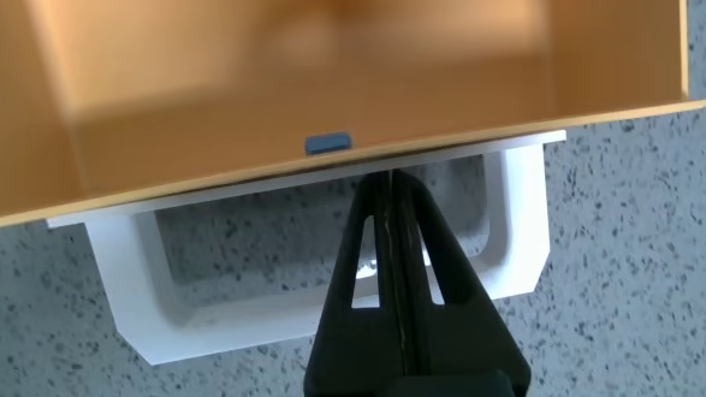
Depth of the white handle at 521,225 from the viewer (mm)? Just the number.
141
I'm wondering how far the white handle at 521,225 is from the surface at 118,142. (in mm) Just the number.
146
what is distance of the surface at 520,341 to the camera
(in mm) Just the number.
179
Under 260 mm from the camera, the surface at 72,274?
Yes.
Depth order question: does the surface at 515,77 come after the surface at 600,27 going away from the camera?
Yes.
